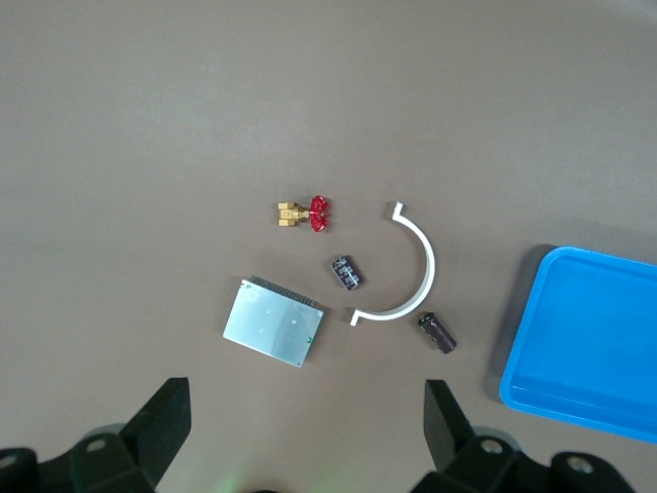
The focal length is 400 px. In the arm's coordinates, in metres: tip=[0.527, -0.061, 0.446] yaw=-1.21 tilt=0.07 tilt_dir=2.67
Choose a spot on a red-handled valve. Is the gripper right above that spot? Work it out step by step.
Red-handled valve: at (304, 215)
Where the gripper would land: (341, 251)
Offset right in the picture ≈ -0.051 m
Offset up in the picture ≈ 0.057 m
Picture right, in the arm's axes = (cos(yaw), sin(yaw)) = (cos(-1.21), sin(-1.21)) = (0.353, -0.936)
Picture up, in the arm's axes = (-sin(yaw), cos(yaw)) = (0.936, 0.353)
Move = offset right × picture right + offset up × picture up = -0.051 × (0.353, -0.936) + 0.057 × (0.936, 0.353) = (0.035, 0.068) m
Goal = tip + move = (0.527, -0.061) + (0.035, 0.068) = (0.562, 0.007) m
Distance to move = √(0.035² + 0.068²) = 0.076 m
Lined up (within 0.02 m)? 0.076 ≥ 0.02, so no
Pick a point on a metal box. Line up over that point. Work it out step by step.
Metal box: at (273, 324)
Where the gripper would land: (341, 251)
Offset right in the picture ≈ -0.102 m
Offset up in the picture ≈ -0.105 m
Picture right, in the arm's axes = (cos(yaw), sin(yaw)) = (cos(-1.21), sin(-1.21)) = (0.353, -0.936)
Picture up, in the arm's axes = (-sin(yaw), cos(yaw)) = (0.936, 0.353)
Move = offset right × picture right + offset up × picture up = -0.102 × (0.353, -0.936) + (-0.105) × (0.936, 0.353) = (-0.134, 0.058) m
Goal = tip + move = (0.527, -0.061) + (-0.134, 0.058) = (0.393, -0.003) m
Distance to move = √((-0.134)² + 0.058²) = 0.146 m
Lined up before the move (within 0.02 m)? 0.146 ≥ 0.02, so no
